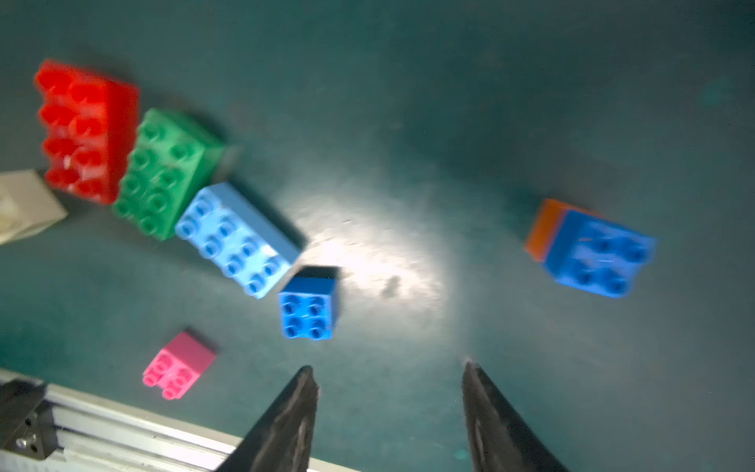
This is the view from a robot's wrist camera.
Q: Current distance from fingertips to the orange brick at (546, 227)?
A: 4.9 inches
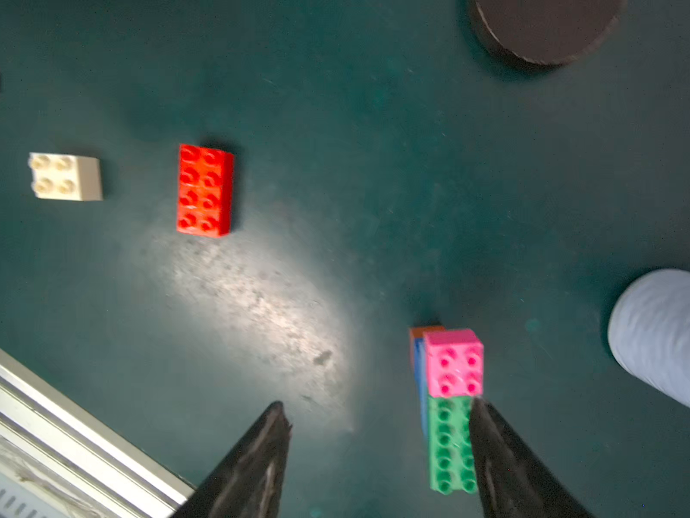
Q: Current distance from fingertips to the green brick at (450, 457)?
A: 4.7 inches
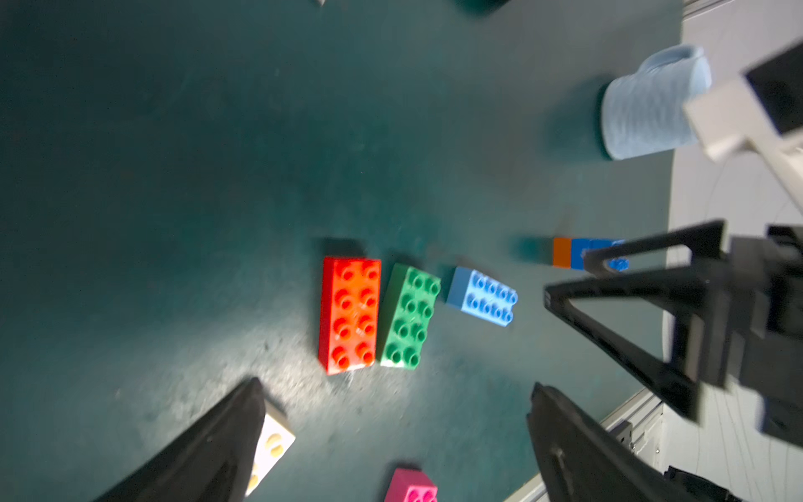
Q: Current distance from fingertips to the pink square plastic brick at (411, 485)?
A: 6.2 inches
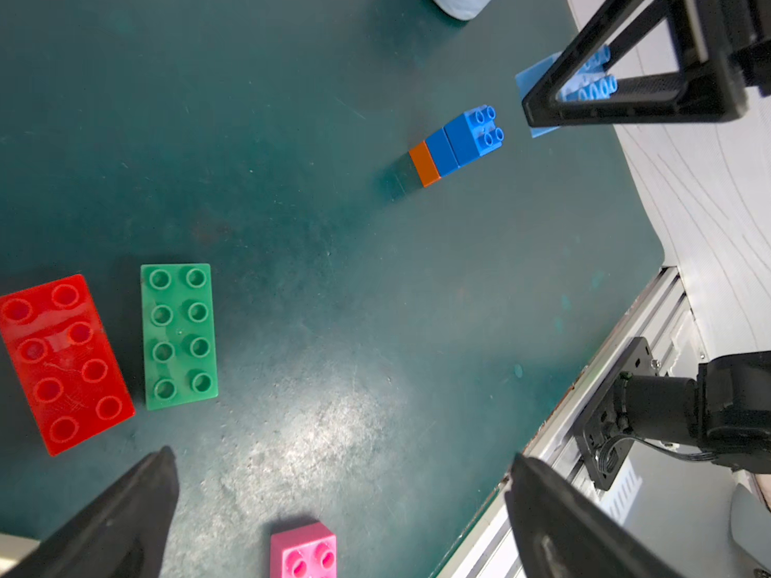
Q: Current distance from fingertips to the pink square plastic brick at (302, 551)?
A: 4.6 inches
